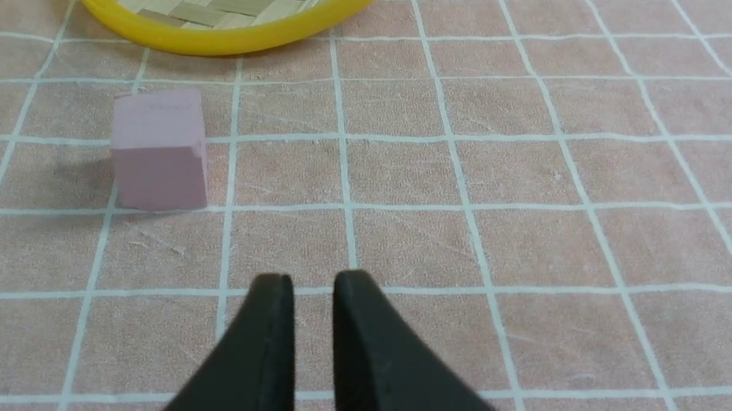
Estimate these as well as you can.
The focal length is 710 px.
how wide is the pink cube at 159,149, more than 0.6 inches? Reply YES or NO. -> YES
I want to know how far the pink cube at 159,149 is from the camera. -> The depth is 26 centimeters.
